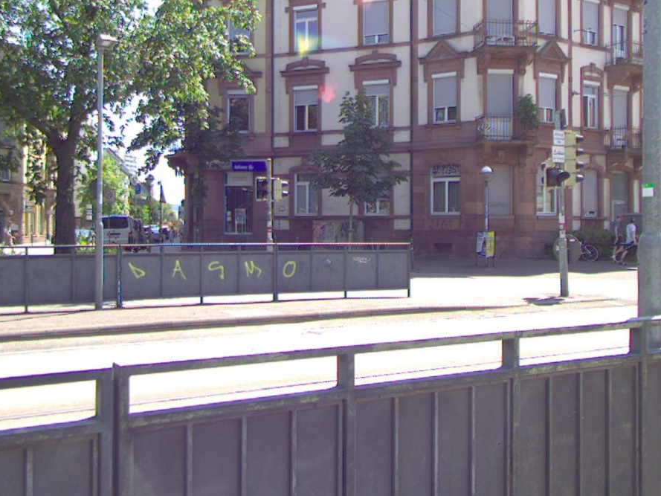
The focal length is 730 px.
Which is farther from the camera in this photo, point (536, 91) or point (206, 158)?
point (206, 158)

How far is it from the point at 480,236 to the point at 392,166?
6.80m

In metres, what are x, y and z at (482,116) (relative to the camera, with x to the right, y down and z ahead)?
(6.28, -5.25, 30.47)

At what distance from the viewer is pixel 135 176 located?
36094mm

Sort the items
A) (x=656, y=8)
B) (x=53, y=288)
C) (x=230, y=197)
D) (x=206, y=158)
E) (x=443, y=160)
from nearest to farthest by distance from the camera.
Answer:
(x=656, y=8)
(x=53, y=288)
(x=443, y=160)
(x=206, y=158)
(x=230, y=197)

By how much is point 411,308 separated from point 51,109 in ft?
42.1

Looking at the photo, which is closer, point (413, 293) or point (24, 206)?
point (413, 293)

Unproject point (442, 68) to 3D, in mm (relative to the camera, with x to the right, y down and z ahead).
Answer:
(4681, -7290, 30998)

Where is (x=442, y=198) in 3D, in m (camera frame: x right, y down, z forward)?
(4.72, -2.03, 31.43)

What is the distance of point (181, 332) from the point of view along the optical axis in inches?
380

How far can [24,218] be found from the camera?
6743 centimetres

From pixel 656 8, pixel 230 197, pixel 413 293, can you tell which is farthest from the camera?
pixel 230 197

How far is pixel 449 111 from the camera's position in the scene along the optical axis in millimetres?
31261

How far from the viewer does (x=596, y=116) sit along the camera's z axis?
33.4 meters

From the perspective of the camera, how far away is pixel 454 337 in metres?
9.48

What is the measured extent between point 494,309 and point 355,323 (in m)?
2.89

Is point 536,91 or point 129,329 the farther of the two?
point 536,91

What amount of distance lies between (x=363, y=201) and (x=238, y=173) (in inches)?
240

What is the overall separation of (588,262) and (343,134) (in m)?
9.90

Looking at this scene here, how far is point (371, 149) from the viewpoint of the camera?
1116 inches

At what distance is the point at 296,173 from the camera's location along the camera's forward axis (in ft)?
113

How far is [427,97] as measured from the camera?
31.4 meters

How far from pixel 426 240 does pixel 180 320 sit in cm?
2223
